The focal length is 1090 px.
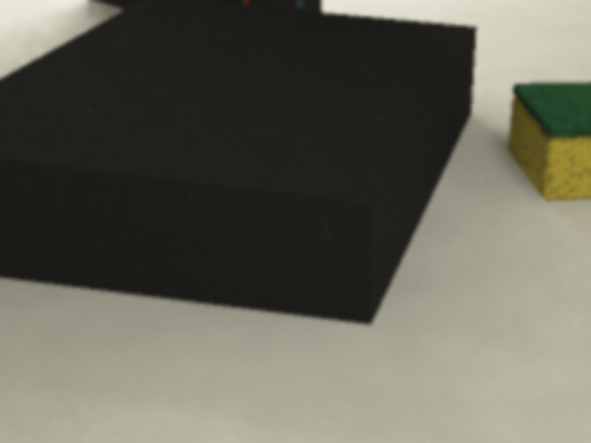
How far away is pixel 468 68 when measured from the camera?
1.931ft

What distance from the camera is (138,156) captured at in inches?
16.73

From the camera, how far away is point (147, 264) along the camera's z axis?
423 mm

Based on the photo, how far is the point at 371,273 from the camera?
39.6cm

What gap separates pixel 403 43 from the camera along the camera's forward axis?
1.867 feet

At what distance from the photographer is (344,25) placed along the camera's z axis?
0.600 meters

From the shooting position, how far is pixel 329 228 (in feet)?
1.293
